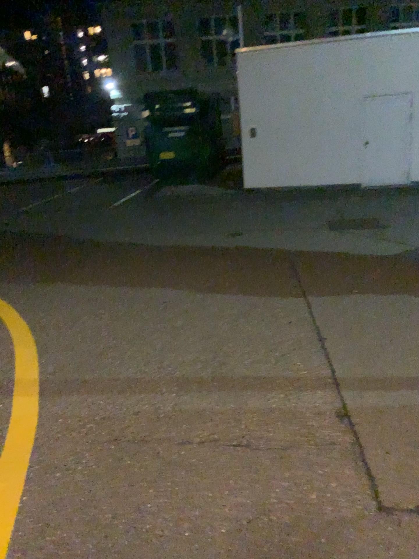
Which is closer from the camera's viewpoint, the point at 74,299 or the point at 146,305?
the point at 146,305

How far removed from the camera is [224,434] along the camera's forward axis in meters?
2.35

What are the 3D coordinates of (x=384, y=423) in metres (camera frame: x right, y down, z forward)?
(0.88, 0.75, 2.31)

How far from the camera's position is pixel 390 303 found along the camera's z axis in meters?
3.97

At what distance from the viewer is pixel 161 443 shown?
7.64 ft

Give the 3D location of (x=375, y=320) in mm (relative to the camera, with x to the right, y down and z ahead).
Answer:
(1311, 374, 3631)

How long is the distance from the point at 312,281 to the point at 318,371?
1.95 metres

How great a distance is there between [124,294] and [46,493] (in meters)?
2.86

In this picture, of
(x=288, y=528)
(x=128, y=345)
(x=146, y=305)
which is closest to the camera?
(x=288, y=528)

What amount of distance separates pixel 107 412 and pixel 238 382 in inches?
31.8

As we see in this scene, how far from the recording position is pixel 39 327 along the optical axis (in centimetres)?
411

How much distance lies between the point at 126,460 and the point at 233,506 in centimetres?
60

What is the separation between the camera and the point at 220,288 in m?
4.78

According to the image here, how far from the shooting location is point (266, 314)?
13.0ft

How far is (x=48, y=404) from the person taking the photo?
2.81 metres

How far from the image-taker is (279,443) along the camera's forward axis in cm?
224

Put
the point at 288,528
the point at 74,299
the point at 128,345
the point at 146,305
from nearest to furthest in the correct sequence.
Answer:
the point at 288,528 → the point at 128,345 → the point at 146,305 → the point at 74,299

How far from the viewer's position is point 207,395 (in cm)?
276

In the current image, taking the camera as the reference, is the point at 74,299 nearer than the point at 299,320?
No

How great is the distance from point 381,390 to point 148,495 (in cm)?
143

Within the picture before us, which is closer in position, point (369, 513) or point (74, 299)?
point (369, 513)

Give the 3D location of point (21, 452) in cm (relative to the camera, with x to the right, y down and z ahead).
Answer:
(-95, 91, 236)

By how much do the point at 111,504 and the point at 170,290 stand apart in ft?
9.84
